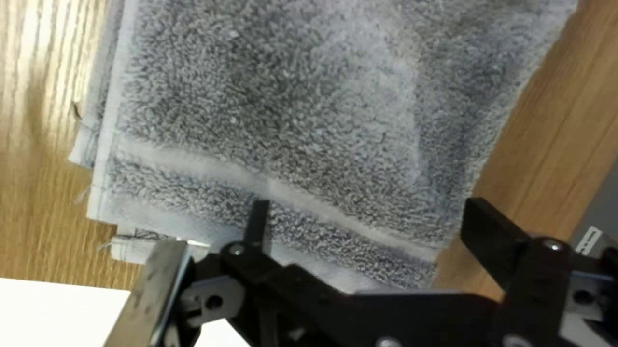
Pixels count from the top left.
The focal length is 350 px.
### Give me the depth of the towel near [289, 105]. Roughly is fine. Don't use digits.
Six inches

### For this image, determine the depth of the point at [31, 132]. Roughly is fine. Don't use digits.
Five inches

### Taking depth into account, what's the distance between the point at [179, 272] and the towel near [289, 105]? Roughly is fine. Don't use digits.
Three inches

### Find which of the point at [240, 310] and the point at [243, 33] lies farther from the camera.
The point at [243, 33]

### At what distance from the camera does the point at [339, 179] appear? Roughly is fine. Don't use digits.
Six inches

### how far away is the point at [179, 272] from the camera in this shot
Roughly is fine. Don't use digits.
Four inches

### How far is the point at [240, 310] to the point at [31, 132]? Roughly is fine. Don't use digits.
Four inches

